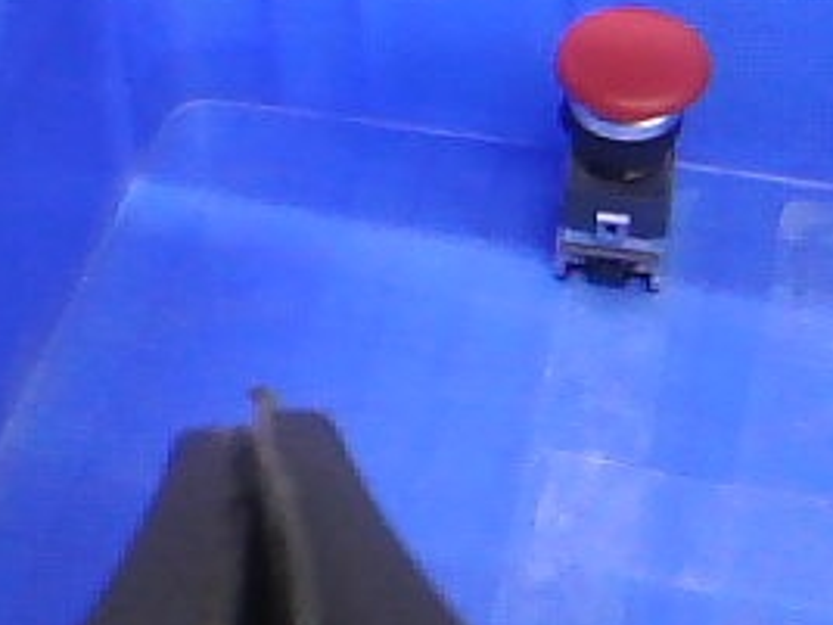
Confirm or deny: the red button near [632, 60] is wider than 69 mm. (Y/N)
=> N.
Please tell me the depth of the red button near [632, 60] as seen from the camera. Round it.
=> 0.37 m.
